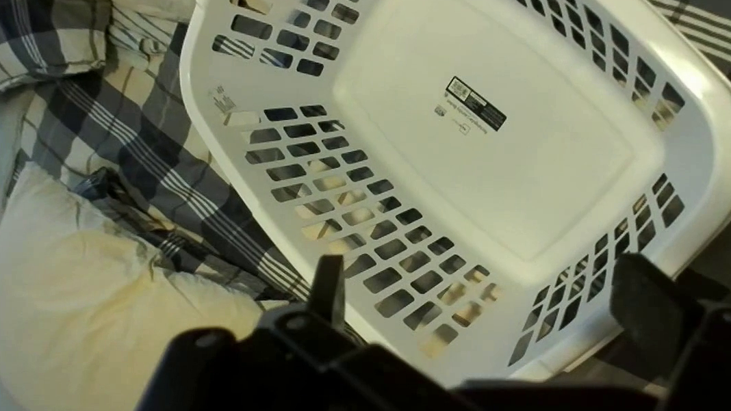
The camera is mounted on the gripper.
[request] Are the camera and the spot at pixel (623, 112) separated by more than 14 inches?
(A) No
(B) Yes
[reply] (B)
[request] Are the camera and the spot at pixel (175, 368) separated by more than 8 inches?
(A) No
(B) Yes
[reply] (A)
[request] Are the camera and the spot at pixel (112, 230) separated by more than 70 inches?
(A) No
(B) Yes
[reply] (A)
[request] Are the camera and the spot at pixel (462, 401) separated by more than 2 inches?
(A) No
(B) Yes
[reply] (B)
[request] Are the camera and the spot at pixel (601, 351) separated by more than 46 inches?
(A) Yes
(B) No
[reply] (B)
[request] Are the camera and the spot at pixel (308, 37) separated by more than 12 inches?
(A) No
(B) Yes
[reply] (B)
